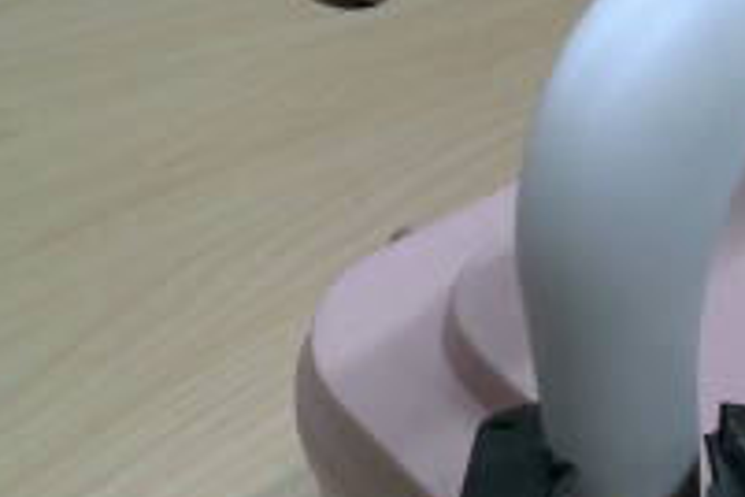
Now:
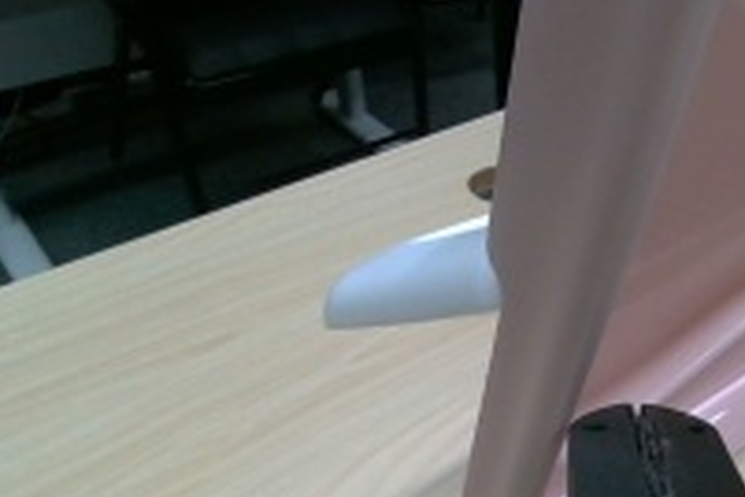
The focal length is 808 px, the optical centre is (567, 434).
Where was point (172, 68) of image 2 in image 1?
out of view
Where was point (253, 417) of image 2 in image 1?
[43, 222]
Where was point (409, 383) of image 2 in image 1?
[229, 192]
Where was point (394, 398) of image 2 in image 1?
[212, 207]
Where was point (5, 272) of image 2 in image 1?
out of view
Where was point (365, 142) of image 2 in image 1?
out of view
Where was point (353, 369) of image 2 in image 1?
[164, 174]
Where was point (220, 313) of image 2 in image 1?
out of view
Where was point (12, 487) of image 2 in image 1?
out of view
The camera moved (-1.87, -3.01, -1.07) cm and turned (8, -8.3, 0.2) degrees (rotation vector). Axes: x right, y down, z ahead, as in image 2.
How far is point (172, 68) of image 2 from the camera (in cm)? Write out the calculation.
Match in image 1: out of view, so can't triangulate
Depth by eye ~ 110.0 cm
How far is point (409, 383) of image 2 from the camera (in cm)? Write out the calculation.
Match in image 1: (229, 192)
Lens distortion: small
Corrected for the turn = (229, 192) rotated by (-8, 8.3, -0.2) degrees = (367, 320)
Parallax in y = 320 - 383 = -63 px
Pixels from centre = 320 - 434 = -114 px
Depth = (focal length * move down - pixels from centre * move ahead) / parallax = (808 * (-3.01) - (-114) * (-1.07)) / (-63) = (-2432.08 - 121.98) / (-63) = -2554.06 / (-63) = 40.5 cm
